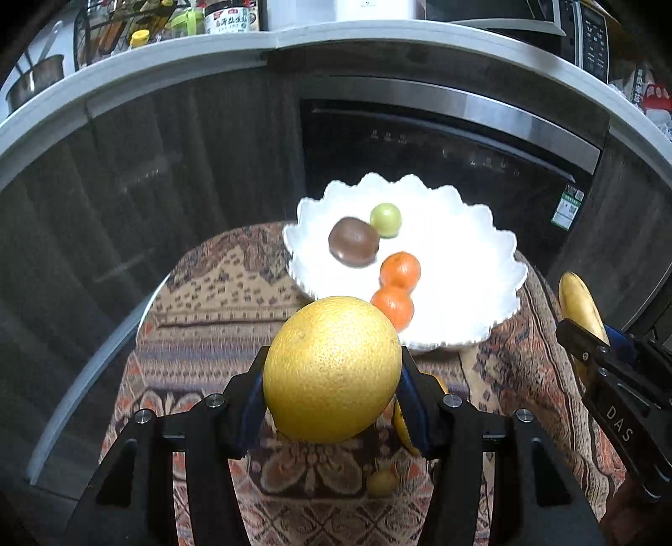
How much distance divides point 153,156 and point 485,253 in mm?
500

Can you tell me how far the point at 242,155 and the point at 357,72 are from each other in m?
0.28

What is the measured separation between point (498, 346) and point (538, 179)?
30.9 cm

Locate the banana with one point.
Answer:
(582, 309)

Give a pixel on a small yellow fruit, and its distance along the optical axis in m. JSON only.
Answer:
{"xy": [381, 482], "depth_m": 0.154}

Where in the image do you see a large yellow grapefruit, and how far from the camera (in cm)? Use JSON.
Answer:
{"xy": [332, 370], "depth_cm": 7.9}

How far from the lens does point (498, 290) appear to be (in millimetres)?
251

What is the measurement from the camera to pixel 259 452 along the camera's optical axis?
185mm

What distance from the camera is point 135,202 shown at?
0.958ft

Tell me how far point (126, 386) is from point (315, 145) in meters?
0.56

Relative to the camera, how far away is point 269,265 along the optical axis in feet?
1.12

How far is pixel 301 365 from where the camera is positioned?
8.0cm

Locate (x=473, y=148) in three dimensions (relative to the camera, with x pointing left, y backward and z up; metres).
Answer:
(-0.242, -0.350, 0.236)

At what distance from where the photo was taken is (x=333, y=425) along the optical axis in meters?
0.08

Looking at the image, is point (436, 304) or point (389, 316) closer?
point (389, 316)

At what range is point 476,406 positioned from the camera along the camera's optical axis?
203 millimetres

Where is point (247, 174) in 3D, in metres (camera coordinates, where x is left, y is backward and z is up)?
(0.177, -0.482, 0.232)

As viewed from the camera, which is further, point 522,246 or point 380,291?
point 522,246

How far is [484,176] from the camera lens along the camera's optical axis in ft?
1.22

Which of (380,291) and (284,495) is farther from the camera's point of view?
(380,291)
